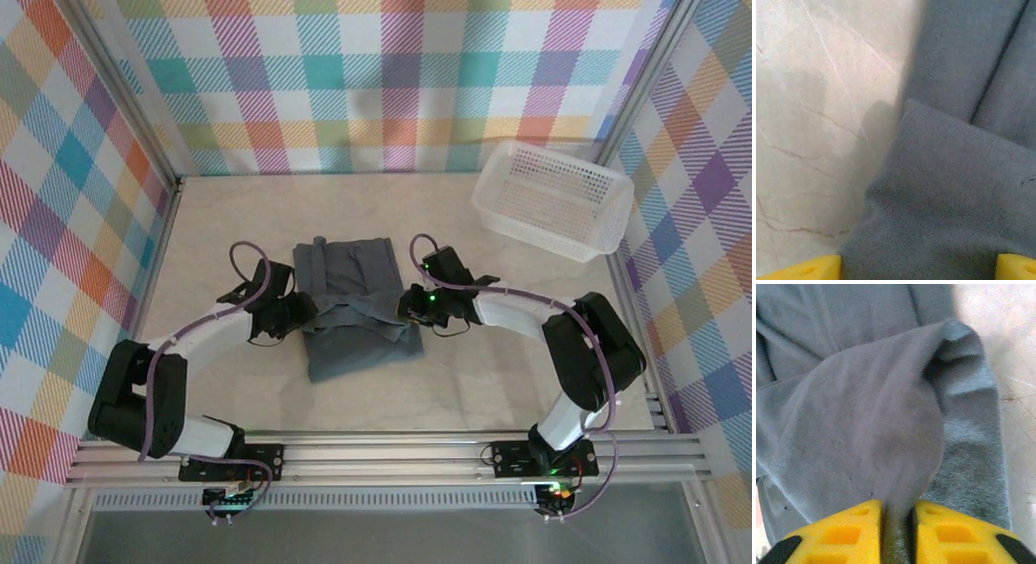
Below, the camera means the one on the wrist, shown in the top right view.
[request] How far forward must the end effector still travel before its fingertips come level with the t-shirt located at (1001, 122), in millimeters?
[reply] 47 mm
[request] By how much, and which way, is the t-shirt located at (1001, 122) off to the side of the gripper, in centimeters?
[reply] right: 3.3 cm
